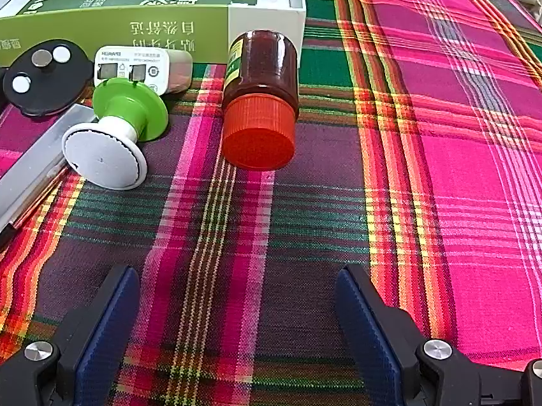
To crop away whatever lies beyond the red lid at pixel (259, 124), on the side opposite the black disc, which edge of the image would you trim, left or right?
right
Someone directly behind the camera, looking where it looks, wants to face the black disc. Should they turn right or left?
left
